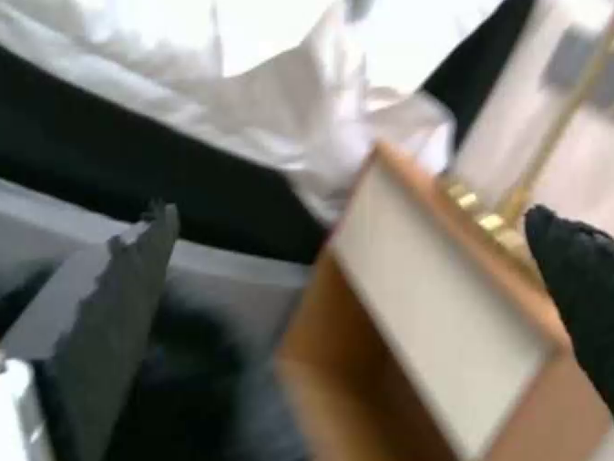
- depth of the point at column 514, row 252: 61 centimeters
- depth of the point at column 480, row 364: 54 centimeters
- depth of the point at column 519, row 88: 90 centimeters
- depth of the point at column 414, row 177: 69 centimeters
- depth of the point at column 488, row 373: 53 centimeters
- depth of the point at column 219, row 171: 72 centimeters
